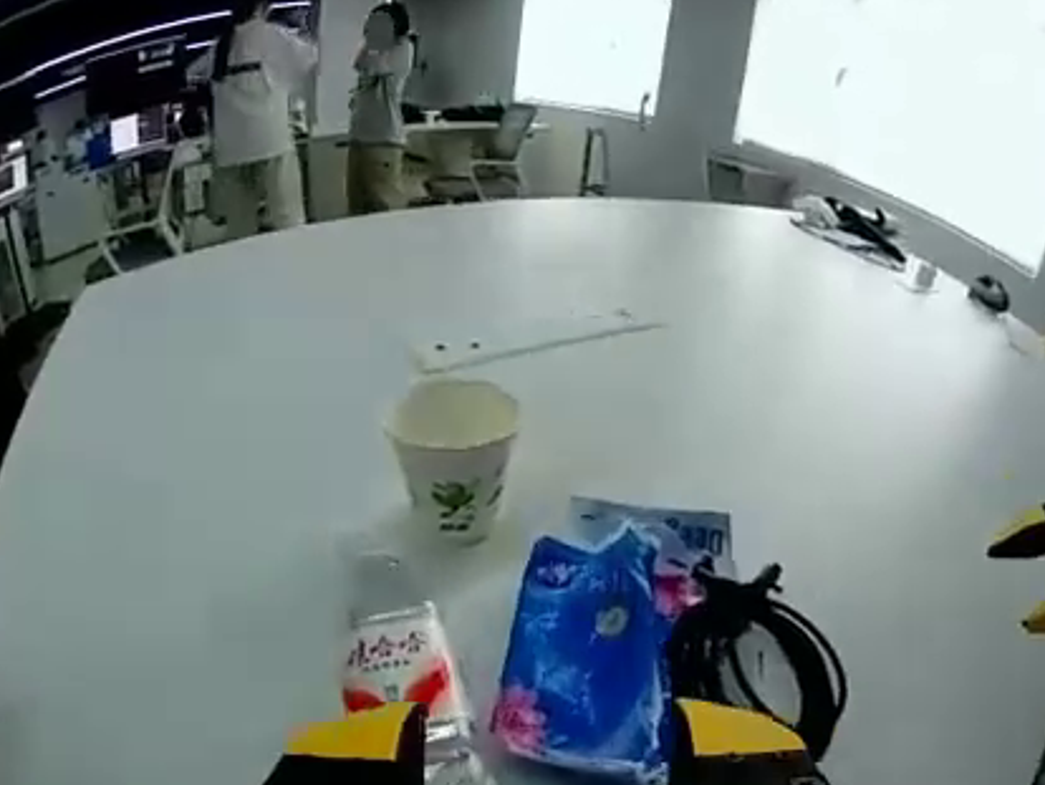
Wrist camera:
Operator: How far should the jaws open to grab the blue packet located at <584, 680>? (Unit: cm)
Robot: 6.8 cm.
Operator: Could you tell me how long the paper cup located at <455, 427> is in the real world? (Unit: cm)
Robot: 9.4 cm.
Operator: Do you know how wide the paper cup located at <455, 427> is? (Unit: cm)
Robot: 5.7 cm.
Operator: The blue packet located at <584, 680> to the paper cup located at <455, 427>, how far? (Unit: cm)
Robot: 15.4 cm.
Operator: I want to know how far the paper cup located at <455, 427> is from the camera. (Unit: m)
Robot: 0.297 m.
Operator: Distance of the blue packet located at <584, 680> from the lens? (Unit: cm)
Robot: 23.2 cm.
